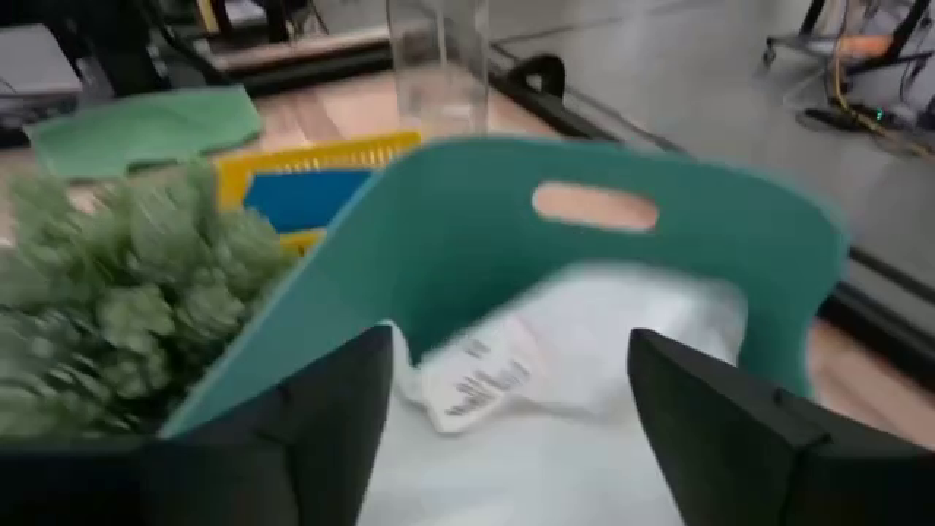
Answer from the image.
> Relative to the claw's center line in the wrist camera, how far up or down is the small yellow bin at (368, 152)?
Up 0.9 cm.
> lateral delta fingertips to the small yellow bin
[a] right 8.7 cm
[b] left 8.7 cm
b
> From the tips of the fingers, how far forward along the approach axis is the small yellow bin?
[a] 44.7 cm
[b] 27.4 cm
b
